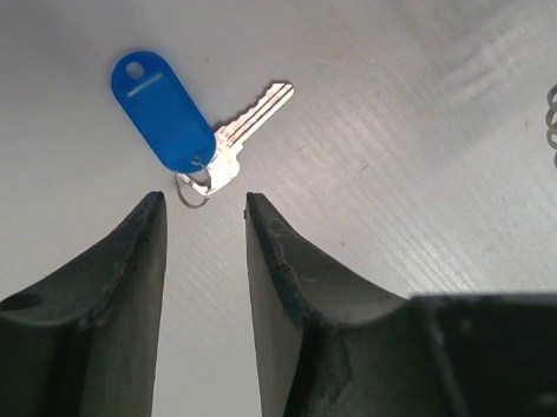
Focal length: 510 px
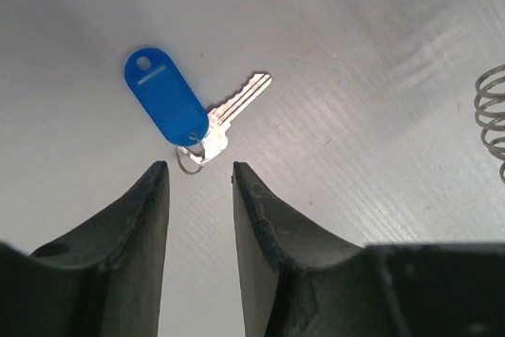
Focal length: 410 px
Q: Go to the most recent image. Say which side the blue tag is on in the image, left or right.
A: Left
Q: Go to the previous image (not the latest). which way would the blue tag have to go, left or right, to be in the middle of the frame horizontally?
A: Right
